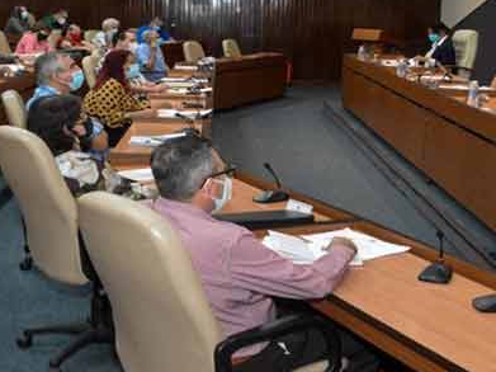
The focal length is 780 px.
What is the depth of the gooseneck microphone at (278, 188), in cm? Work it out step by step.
Opposite edges: (265, 162), (265, 204)
Actual size across the view ≈ 15.5 cm
Size in pixels = 204 - 162 = 42 px
Depth = focal length * actual size / size in pixels = 780 * 15.5 / 42 = 287.9 cm
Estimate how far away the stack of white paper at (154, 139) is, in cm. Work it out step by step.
Opposite edges: (129, 140), (184, 135)
Actual size across the view ≈ 28.2 cm
Size in pixels = sqrt((184 - 129)^2 + (140 - 135)^2) = 55 px
Depth = focal length * actual size / size in pixels = 780 * 28.2 / 55 = 399.9 cm
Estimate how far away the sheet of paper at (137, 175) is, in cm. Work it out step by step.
Opposite edges: (118, 174), (152, 174)
Actual size across the view ≈ 14.9 cm
Size in pixels = 152 - 118 = 34 px
Depth = focal length * actual size / size in pixels = 780 * 14.9 / 34 = 341.8 cm
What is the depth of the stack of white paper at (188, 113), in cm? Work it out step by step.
Opposite edges: (156, 114), (211, 114)
Actual size across the view ≈ 35.5 cm
Size in pixels = 211 - 156 = 55 px
Depth = focal length * actual size / size in pixels = 780 * 35.5 / 55 = 503.5 cm
